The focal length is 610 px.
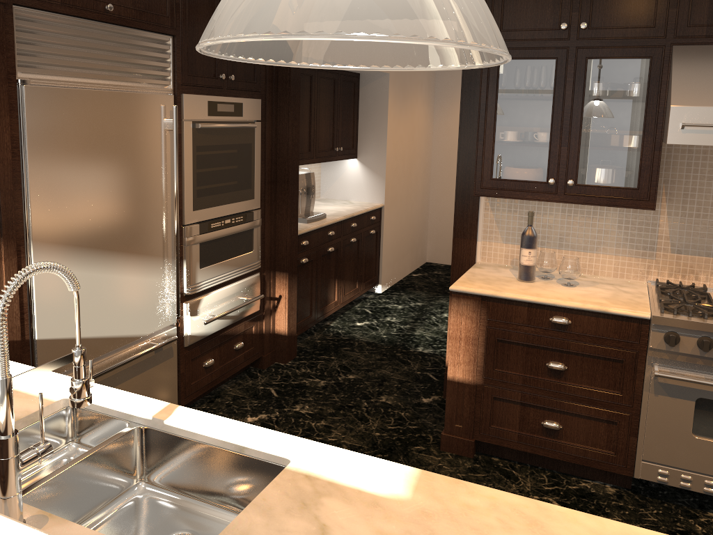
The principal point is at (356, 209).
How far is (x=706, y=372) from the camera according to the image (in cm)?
273

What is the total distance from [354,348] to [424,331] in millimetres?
713

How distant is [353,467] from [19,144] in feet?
6.02

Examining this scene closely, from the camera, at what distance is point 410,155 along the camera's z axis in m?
6.66

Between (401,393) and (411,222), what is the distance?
315 centimetres

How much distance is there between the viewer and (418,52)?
755mm

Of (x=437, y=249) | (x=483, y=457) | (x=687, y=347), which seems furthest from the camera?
(x=437, y=249)

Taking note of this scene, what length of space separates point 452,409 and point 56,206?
7.11ft

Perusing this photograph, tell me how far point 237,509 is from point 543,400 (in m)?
1.90

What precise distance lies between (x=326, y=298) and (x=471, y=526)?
12.6 feet

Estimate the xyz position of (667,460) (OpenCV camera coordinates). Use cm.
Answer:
(144, 116, 284)

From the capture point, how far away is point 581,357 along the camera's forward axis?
296 cm

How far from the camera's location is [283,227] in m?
4.23

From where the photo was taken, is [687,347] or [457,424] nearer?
[687,347]

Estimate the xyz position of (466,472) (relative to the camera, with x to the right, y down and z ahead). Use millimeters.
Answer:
(551, 1321, 3086)

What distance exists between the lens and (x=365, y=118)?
6.02 metres

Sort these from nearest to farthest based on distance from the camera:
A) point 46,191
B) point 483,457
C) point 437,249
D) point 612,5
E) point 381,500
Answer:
point 381,500 < point 46,191 < point 612,5 < point 483,457 < point 437,249

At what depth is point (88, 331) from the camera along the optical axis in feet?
9.17

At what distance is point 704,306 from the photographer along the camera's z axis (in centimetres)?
288

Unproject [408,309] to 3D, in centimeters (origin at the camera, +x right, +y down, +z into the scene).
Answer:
(48, 93, 568)

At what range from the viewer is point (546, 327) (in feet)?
9.84

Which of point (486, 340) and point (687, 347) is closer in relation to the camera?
point (687, 347)

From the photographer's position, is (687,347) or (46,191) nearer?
(46,191)
